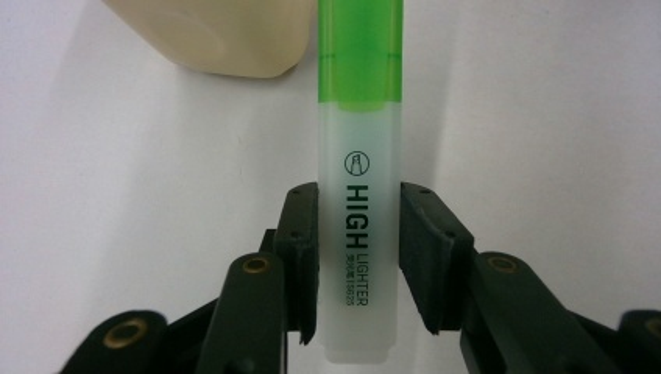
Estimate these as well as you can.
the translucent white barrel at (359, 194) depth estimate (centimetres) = 8.8
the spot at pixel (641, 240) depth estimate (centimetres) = 14.7
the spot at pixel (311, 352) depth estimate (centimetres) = 16.1
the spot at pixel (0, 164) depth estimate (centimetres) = 20.9
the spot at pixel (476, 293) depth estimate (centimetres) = 6.6
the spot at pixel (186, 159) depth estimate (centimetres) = 19.2
